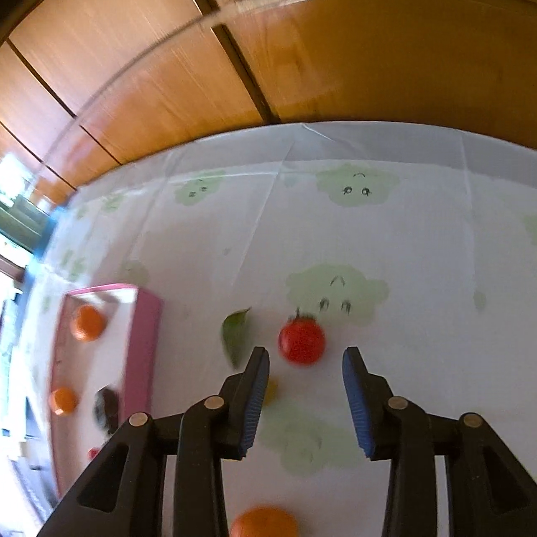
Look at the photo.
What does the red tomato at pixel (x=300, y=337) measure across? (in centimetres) 2.8 centimetres
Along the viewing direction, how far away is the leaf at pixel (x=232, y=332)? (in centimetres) 17.0 centimetres
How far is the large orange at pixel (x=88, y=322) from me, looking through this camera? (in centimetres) 19.4 centimetres
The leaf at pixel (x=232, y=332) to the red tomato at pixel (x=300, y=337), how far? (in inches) 2.1 inches
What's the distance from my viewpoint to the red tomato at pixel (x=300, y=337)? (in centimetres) 14.6 centimetres
